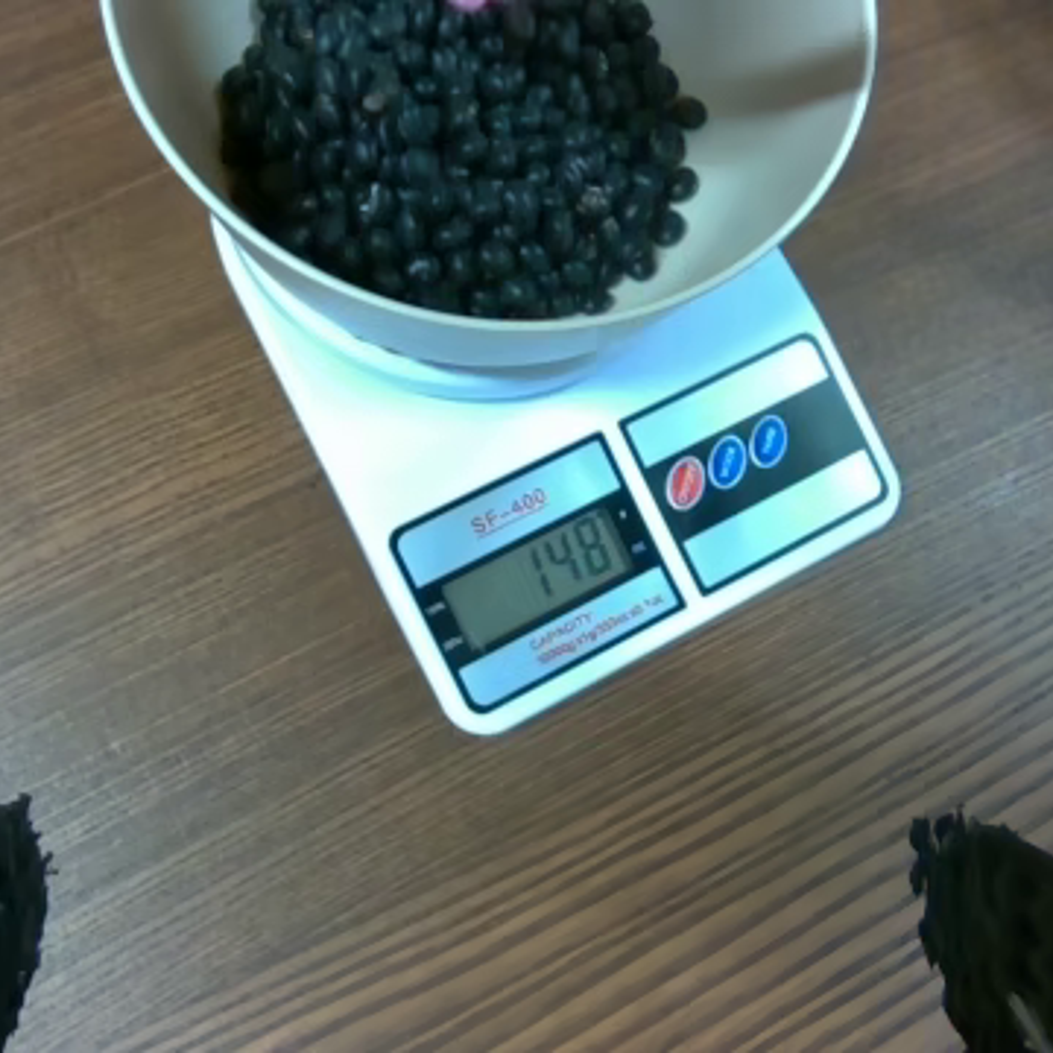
> Quick one: in the image, is the display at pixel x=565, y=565 right of the bowl at pixel x=773, y=57 or left of it?
left
> quick one: does the bowl at pixel x=773, y=57 move right or left to get to the white kitchen scale at pixel x=583, y=501?
left
> Which direction on screen, down or up, brings the bowl at pixel x=773, y=57 to the white kitchen scale at pixel x=583, y=501?
down
> Given a maximum jaw aperture of 0.9 centimeters, is the display narrow enough to be grasped between the jaws?
no
> In the frame, which way do you look from the bowl at pixel x=773, y=57 to find the display: down or up?
down
